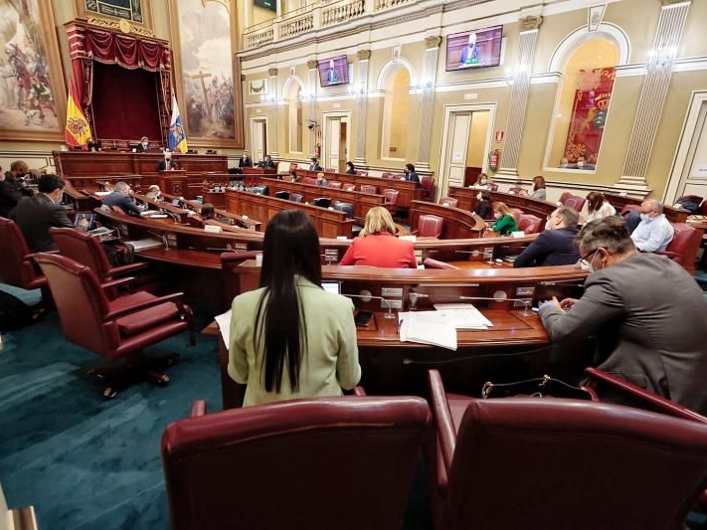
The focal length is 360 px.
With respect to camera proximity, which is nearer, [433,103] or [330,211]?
[330,211]

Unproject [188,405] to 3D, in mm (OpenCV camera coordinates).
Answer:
(-1086, 925, 2400)

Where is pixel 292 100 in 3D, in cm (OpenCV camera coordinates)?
(-241, -656, 1448)

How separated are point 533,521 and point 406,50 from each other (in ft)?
38.8

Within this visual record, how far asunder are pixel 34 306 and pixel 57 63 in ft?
36.6

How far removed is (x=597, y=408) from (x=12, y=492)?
8.29ft

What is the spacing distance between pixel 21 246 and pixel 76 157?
294 inches

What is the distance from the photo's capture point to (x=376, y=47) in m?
11.1

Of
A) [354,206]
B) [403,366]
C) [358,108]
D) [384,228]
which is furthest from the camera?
[358,108]

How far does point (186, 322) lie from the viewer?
8.58ft

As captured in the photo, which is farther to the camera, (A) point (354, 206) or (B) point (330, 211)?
(A) point (354, 206)

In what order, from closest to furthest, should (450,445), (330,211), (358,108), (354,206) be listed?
(450,445)
(330,211)
(354,206)
(358,108)

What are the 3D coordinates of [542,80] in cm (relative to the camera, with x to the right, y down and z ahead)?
(427, -417, 804)

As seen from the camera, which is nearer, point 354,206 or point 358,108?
point 354,206

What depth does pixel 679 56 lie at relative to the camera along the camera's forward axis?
6353mm

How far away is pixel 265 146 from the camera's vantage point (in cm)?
1611

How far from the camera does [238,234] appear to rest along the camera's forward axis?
335cm

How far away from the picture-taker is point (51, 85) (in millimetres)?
10773

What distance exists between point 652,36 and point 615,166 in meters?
2.36

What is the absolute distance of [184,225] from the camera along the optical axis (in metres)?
4.15

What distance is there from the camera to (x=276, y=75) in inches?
564

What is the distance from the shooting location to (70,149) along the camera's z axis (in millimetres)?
10864

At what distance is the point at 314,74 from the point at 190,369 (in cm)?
1286
